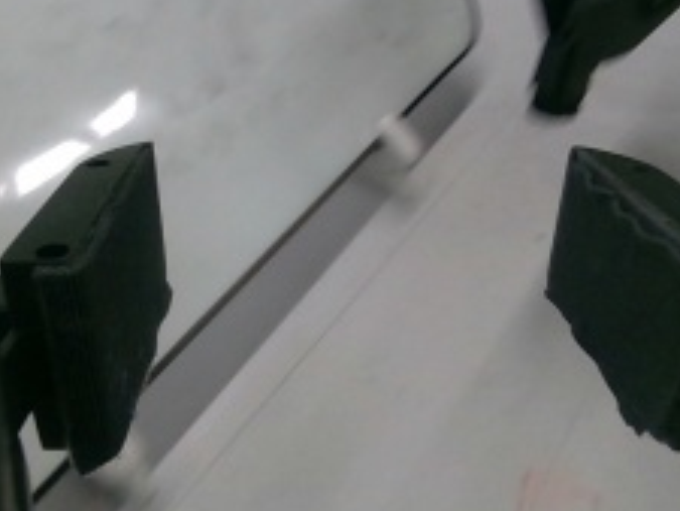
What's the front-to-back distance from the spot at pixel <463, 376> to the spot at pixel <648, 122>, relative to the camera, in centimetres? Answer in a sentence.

The spot at pixel <648, 122> sits 11.2 centimeters further back.

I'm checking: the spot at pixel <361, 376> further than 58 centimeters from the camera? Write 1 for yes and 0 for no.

0

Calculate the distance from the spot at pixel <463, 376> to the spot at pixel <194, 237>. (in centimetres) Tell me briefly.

Estimated: 11.0 centimeters.

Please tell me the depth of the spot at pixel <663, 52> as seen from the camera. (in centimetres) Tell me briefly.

Looks like 40.7 centimeters.

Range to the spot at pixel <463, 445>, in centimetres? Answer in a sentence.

It's 22.5 centimeters away.

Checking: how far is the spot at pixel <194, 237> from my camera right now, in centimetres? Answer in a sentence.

The camera is 22.2 centimeters from the spot at pixel <194, 237>.

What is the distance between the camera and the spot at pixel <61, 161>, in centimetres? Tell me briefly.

Somewhere near 20.1 centimeters.

